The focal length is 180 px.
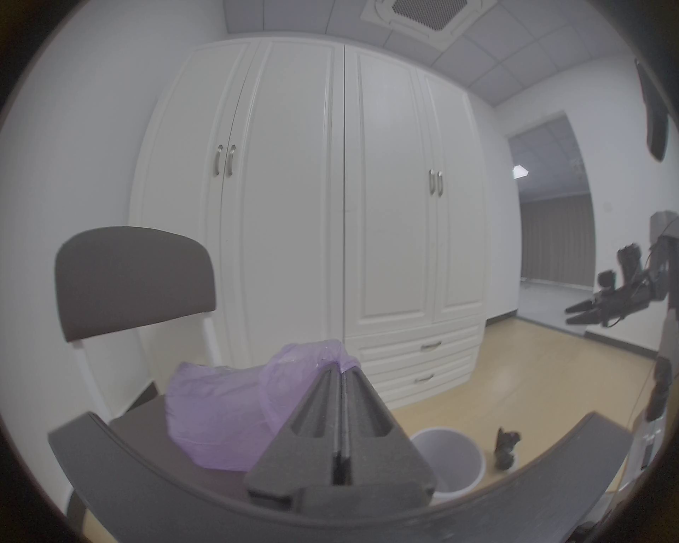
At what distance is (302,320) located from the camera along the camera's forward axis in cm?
59.3

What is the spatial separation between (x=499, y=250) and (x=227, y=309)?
2364 millimetres

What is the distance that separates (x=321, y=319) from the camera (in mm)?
608

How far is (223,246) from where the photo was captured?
1.673 ft

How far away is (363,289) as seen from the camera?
0.633 metres

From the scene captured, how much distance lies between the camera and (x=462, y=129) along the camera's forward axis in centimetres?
68.8

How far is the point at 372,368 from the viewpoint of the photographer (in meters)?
0.673

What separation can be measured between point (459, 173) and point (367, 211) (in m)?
0.540

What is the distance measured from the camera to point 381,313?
0.661m

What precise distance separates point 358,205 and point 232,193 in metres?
0.413

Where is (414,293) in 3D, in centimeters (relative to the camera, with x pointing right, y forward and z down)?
(29.6, 68.7, 8.3)

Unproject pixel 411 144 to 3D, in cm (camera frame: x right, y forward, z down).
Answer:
(29.8, 62.6, -52.8)

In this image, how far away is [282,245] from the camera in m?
0.554

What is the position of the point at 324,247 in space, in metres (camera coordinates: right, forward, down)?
(-0.048, 0.586, -0.082)

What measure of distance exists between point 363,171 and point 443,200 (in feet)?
1.223

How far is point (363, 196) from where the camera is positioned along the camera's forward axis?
60.1 cm

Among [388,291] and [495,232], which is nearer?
[388,291]

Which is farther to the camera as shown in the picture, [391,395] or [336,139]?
[391,395]

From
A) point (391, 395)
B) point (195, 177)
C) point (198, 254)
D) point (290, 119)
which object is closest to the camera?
point (198, 254)

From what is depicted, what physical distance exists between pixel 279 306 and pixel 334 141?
0.593 metres

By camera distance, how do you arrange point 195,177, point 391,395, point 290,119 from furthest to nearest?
point 391,395 → point 290,119 → point 195,177

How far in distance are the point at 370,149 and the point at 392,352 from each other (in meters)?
0.786

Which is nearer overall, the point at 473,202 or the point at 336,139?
the point at 336,139
